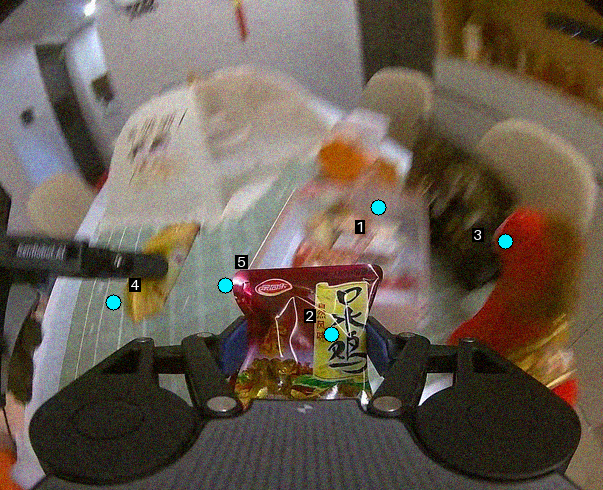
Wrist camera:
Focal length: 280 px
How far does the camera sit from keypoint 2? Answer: Roughly 12.2 cm from the viewpoint.
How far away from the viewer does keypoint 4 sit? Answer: Somewhere near 39.3 cm.
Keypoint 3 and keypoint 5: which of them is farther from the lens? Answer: Keypoint 5.
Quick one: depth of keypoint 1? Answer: Estimated at 41.7 cm.
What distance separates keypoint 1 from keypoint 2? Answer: Looks like 33.0 cm.
